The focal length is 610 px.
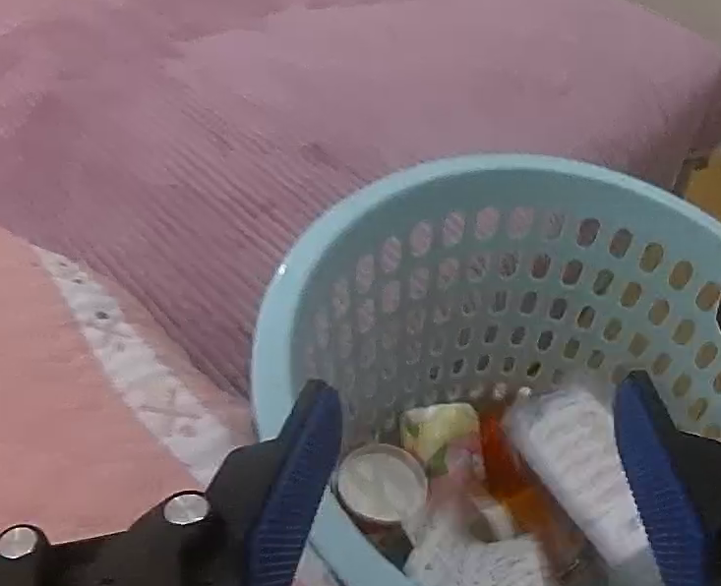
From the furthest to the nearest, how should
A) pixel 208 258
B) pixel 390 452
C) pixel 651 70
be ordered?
pixel 651 70 → pixel 208 258 → pixel 390 452

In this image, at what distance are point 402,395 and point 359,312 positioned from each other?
0.345 feet

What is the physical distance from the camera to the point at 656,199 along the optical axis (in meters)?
0.298

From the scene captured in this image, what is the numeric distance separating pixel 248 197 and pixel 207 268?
93 mm

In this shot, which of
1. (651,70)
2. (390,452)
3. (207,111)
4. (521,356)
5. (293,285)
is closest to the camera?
(293,285)

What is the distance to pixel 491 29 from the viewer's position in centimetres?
83.1

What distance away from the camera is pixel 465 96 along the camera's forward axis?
2.233 ft

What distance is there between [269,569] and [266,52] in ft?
2.437

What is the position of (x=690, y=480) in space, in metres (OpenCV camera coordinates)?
(0.051, 0.031, 0.083)

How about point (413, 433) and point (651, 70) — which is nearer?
point (413, 433)

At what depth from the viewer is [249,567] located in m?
0.081

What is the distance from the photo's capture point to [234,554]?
83 mm

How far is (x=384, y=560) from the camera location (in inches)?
6.46

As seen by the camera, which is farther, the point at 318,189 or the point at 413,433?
the point at 318,189

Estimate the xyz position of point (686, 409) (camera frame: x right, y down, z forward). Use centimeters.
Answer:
(19.3, 7.5, 32.4)

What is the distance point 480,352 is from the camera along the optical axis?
39.3cm

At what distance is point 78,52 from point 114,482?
763mm

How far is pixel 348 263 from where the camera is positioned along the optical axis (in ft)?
0.890

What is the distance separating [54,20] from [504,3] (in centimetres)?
75.3

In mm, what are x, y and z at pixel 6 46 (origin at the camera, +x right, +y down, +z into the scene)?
(-565, -350, 760)

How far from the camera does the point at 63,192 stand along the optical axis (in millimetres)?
536

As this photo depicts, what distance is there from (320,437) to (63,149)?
1.921ft

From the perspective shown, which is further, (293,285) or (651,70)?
(651,70)
